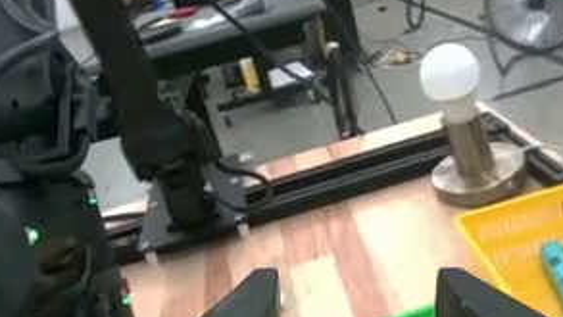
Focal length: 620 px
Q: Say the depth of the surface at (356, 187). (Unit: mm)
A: Depth: 714 millimetres.
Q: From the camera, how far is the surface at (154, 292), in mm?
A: The camera is 637 millimetres from the surface at (154, 292).
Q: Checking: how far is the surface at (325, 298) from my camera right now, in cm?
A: Approximately 55.0 centimetres.
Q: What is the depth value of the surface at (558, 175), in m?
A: I'd estimate 0.593 metres.
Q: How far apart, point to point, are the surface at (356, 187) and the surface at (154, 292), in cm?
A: roughly 25.2 centimetres
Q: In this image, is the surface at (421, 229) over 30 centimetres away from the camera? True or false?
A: True.
